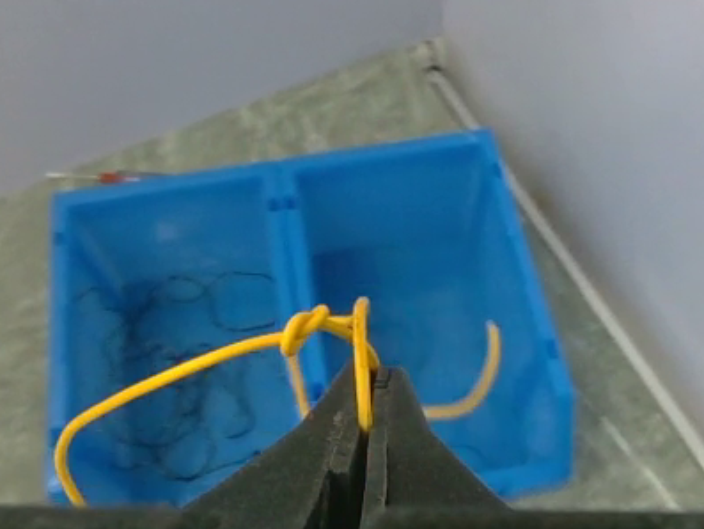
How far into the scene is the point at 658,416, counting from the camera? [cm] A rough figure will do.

~55 centimetres.

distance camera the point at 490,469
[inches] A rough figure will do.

~21 inches.

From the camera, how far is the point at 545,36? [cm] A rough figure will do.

~57 centimetres.

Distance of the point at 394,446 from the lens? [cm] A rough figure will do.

~10 centimetres.

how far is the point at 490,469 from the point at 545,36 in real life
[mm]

~318 millimetres.

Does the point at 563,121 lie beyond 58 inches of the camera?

No.

